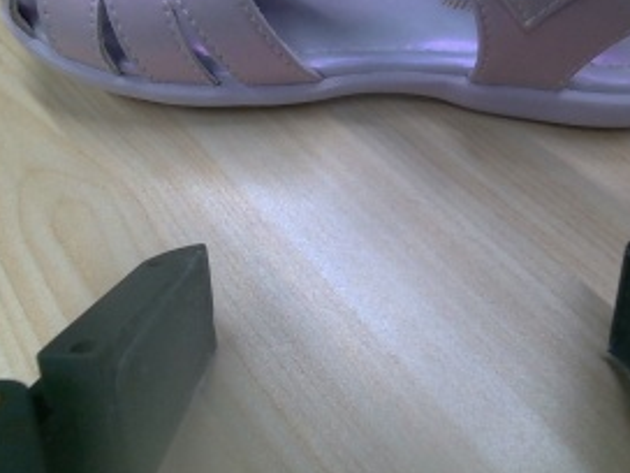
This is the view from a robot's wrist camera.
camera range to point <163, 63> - 12.0 centimeters.
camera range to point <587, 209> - 10.9 centimeters.
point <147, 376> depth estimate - 7.0 centimeters.
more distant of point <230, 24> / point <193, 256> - Point <230, 24>.
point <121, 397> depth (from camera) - 6.3 centimeters.
